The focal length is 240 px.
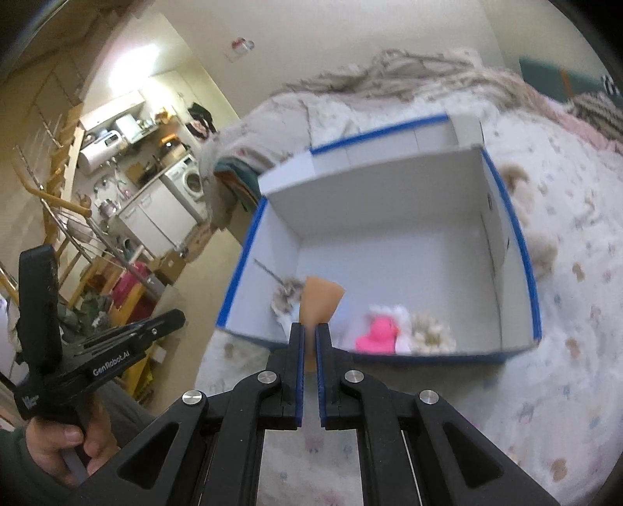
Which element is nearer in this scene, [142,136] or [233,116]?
[142,136]

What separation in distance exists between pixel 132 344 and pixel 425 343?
27.3cm

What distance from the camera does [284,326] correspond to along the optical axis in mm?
322

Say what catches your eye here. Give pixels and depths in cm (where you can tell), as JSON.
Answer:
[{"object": "beige plush", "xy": [540, 249]}, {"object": "blue-edged white box", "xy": [389, 241], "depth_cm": 35.7}, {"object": "beige fluffy toy", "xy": [430, 330], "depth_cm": 23.2}]

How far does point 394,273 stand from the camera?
0.326 metres

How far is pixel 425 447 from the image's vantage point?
48 mm

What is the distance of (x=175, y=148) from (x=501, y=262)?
11.442ft

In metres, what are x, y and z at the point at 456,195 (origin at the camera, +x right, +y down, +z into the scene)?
(0.206, -0.106, 0.280)

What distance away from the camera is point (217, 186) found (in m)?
0.709

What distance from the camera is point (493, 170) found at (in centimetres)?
18.5

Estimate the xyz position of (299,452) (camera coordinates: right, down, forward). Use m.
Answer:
(-0.012, 0.221, 0.229)

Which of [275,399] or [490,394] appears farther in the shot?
[490,394]

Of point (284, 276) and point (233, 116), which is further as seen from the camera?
point (233, 116)

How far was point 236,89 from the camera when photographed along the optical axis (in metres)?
1.398

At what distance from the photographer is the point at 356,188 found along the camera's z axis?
32.5 centimetres

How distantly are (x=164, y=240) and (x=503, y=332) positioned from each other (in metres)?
2.866

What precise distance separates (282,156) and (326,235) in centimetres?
40.1

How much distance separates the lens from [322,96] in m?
0.986
